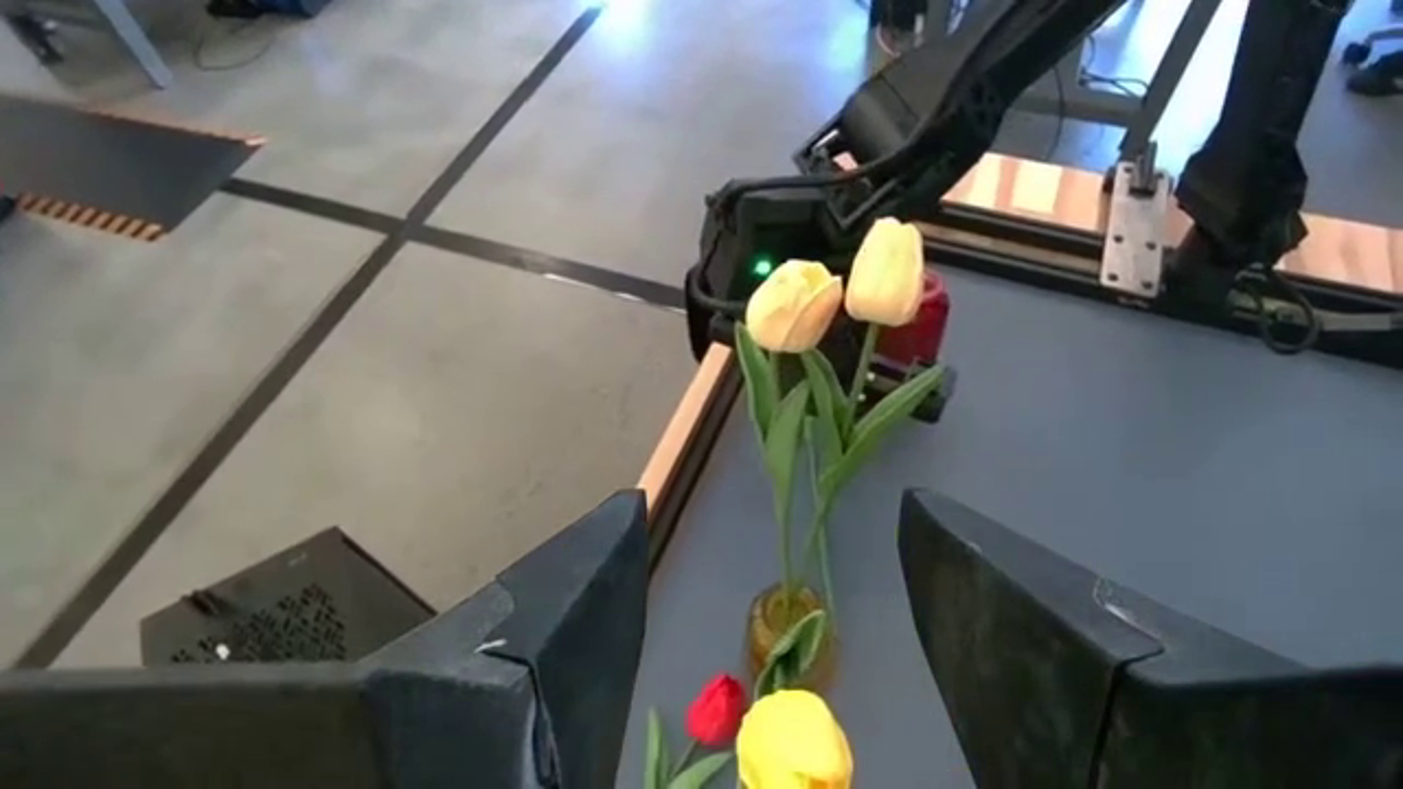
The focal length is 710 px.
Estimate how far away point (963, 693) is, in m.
0.085
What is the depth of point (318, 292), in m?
1.949
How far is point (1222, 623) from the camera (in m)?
0.502
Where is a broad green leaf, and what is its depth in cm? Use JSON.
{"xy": [761, 382], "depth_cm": 34.7}
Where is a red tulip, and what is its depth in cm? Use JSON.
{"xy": [717, 704], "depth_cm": 46.3}
